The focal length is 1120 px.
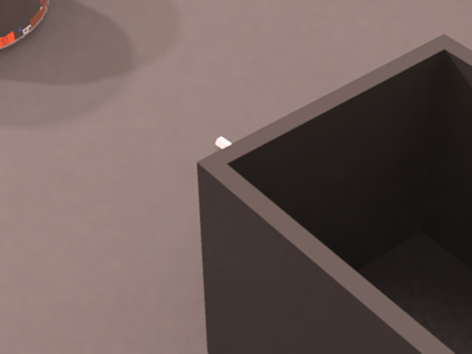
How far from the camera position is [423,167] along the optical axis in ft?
1.205

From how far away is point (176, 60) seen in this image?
472mm

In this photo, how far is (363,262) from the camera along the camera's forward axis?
0.376 metres

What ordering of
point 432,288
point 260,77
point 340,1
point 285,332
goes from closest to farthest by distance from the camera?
point 285,332
point 432,288
point 260,77
point 340,1

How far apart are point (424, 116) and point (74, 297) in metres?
0.129

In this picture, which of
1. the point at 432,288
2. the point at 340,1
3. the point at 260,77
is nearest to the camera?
the point at 432,288

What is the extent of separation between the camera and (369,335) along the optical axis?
0.875ft

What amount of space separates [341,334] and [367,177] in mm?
82

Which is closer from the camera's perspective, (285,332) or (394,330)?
(394,330)

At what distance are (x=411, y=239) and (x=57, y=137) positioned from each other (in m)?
0.144

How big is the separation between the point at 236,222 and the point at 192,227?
101mm

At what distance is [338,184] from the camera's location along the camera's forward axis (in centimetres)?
34.0

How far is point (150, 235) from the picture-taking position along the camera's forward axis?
1.294 feet

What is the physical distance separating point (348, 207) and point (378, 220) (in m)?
0.020

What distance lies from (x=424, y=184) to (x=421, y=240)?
2.3 centimetres

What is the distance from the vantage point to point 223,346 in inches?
13.46

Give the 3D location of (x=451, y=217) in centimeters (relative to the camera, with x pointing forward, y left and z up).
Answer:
(37.2, -7.2, -1.4)

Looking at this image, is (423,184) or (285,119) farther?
(423,184)

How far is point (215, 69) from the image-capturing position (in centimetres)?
46.7

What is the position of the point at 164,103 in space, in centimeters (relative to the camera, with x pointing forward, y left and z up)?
(45.1, 2.9, 3.0)

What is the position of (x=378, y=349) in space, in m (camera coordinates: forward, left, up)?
(0.266, -0.034, -0.041)

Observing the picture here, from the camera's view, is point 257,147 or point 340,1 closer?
point 257,147

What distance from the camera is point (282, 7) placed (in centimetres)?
50.1
